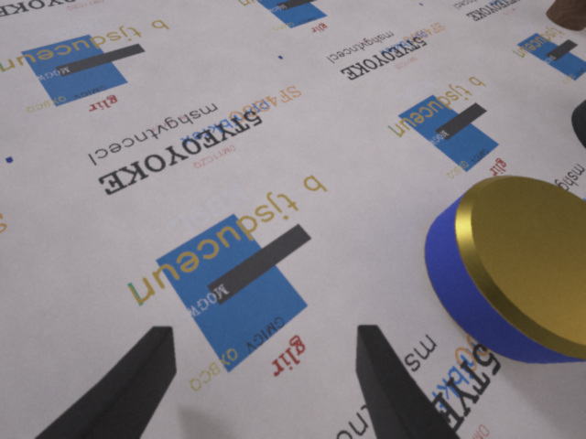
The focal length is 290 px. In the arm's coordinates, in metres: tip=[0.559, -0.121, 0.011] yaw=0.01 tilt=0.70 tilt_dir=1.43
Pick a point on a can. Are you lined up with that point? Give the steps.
Can: pixel (514, 268)
Where the gripper would land if lowered vertically: (263, 353)
Offset right in the picture: about 0.097 m
Offset up in the picture: about 0.029 m
Picture right, in the arm's axes = (cos(yaw), sin(yaw)) = (cos(0.01), sin(0.01)) = (1.000, 0.010)
Picture up, in the arm's axes = (-sin(yaw), cos(yaw)) = (-0.010, 1.000)
Move = offset right * picture right + offset up * picture up = 0.097 * (1.000, 0.010) + 0.029 * (-0.010, 1.000) = (0.097, 0.030) m
Goal = tip + move = (0.559, -0.121) + (0.097, 0.030) = (0.656, -0.091) m
Length of the move = sqrt(0.097^2 + 0.030^2) = 0.102 m
Lined up (within 0.02 m)? 0.102 >= 0.02, so no
